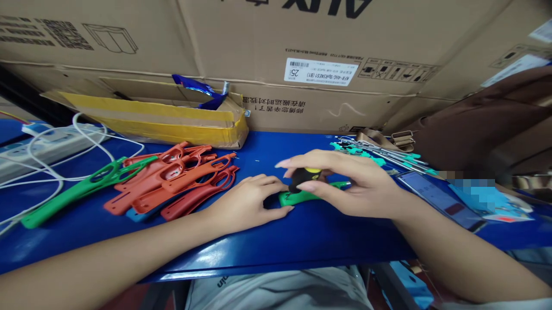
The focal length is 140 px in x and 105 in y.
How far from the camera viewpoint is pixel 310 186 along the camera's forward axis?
0.426ft

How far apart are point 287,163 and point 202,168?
0.728 ft

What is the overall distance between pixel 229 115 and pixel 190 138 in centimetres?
13.0

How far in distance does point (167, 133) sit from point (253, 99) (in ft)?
0.704

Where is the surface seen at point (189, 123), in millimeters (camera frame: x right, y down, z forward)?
(-171, -80, 261)

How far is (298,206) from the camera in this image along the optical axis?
0.252m

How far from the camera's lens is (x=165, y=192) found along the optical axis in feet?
0.757

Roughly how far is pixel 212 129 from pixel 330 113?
310 mm

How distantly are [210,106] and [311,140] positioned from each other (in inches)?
11.90

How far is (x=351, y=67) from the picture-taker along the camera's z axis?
280 millimetres

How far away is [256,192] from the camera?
0.651ft

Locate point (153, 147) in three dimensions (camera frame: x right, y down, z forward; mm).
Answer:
(-313, -23, 342)

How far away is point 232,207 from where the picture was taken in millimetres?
185

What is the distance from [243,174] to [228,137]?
11.2 cm

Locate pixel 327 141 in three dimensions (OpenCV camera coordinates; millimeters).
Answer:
(149, -59, 440)

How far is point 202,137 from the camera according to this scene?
0.300m

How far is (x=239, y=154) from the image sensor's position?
0.346 meters

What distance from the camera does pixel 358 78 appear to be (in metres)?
0.298
